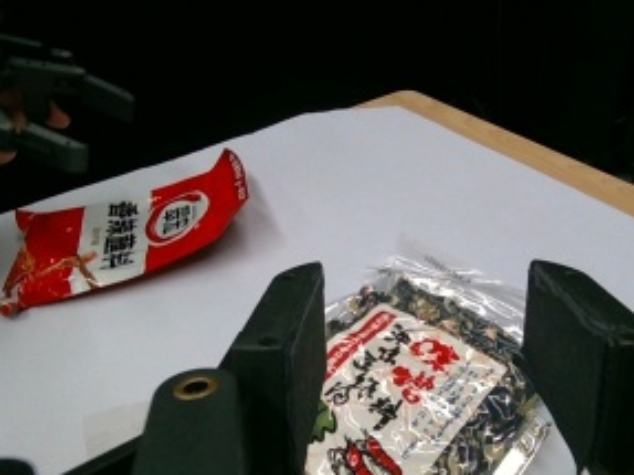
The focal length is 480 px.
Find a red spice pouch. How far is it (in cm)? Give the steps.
Position in the image: (96, 246)
Edge pixels: (14, 262), (247, 193)
Size in the image = √((247 − 14)² + (262 − 193)²) = 243 px
Real size ≈ 20.1 cm
Distance from the camera = focal length × real size / size in the image = 480 × 20.1 / 243 = 39.7 cm
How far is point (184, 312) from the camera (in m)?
0.369
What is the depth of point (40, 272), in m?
0.393
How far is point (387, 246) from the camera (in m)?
0.412
